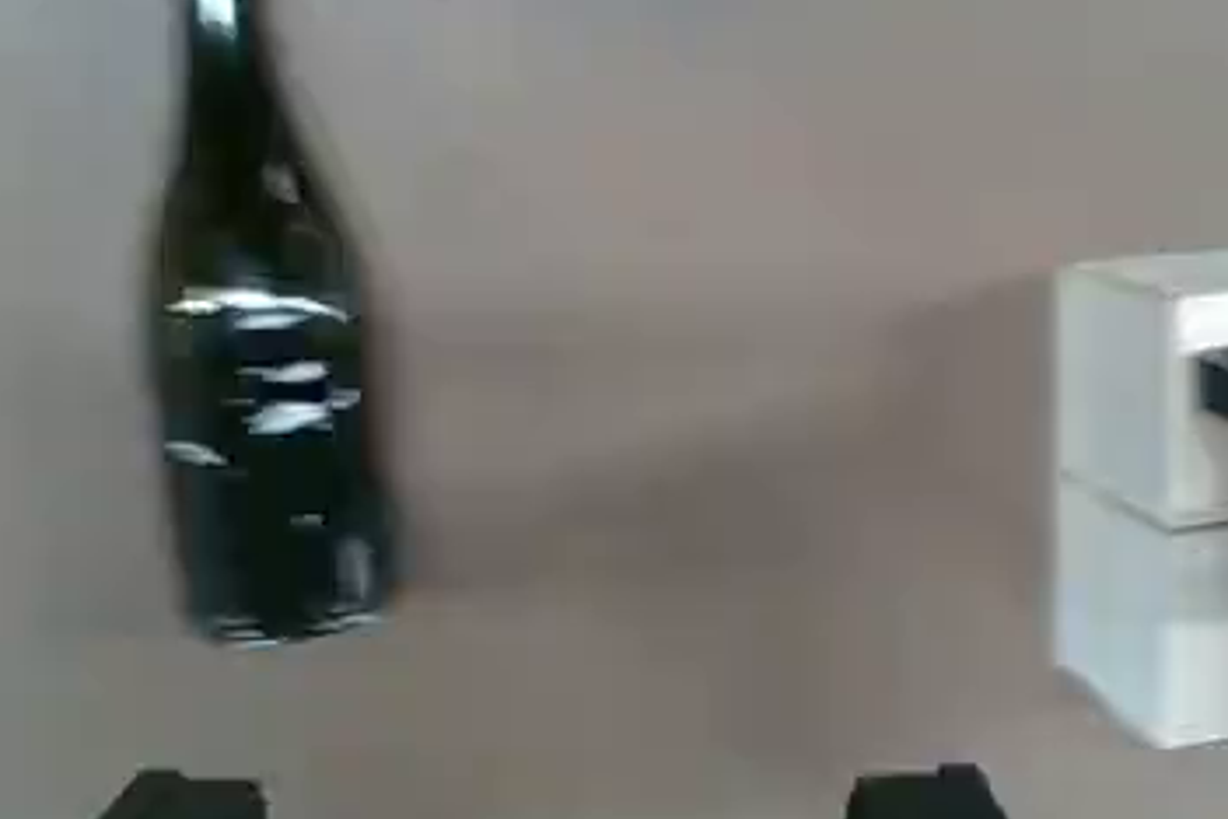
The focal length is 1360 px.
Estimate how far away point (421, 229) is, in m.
0.563
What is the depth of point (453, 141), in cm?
55.8
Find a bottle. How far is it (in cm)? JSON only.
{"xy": [257, 341], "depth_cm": 47.9}
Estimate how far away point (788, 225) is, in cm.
59.7
